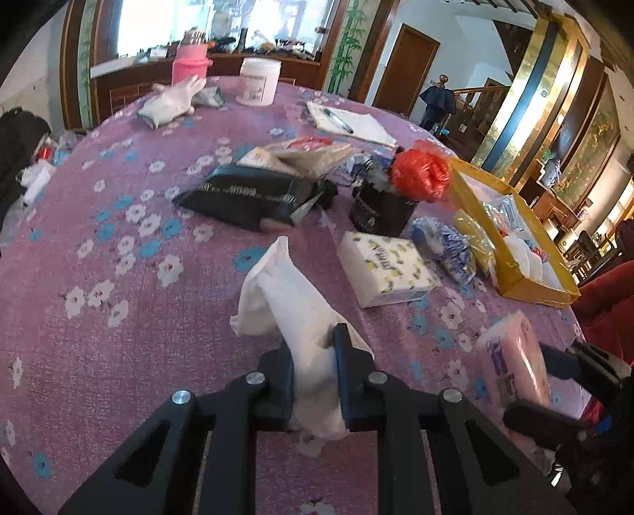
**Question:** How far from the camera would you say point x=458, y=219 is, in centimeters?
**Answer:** 25.5 centimeters

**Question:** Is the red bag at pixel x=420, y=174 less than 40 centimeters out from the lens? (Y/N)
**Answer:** Y

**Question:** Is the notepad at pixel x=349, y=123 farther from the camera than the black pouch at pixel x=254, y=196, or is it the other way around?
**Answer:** the notepad

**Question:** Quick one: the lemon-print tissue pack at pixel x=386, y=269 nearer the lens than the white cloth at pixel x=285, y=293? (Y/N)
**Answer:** N

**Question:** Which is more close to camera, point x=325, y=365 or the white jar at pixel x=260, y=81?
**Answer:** point x=325, y=365

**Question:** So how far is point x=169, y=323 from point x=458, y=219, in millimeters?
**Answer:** 308 millimeters

